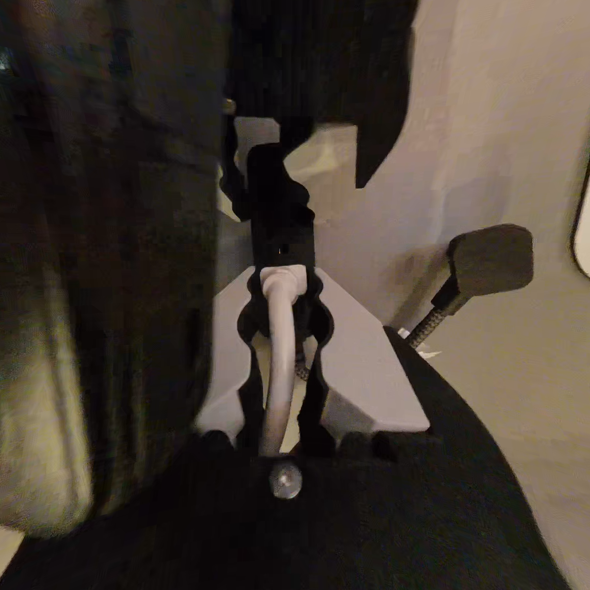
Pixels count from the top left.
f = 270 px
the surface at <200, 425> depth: 6.2 cm.
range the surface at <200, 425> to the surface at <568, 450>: 25.5 cm.
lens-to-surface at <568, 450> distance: 19.1 cm.
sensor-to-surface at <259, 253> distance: 16.5 cm.
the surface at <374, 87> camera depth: 7.0 cm.
